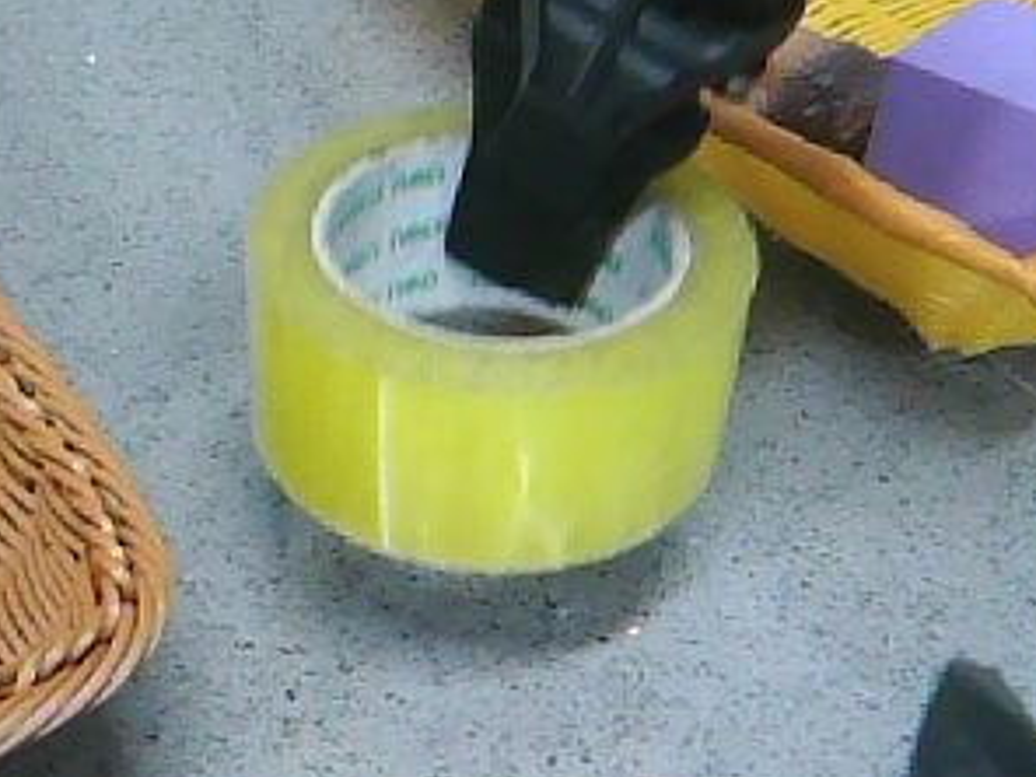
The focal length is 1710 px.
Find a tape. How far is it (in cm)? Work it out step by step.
Position in the image: (467, 425)
Endpoints: (249, 294), (730, 401)
Size in pixels = √((730 − 249)² + (401 − 294)²) = 493 px
Physical size ≈ 10.8 cm
Depth = focal length × physical size / size in pixels = 1710 × 10.8 / 493 = 37.5 cm
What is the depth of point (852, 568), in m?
0.431
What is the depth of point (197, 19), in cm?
61.4
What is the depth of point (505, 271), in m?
0.404
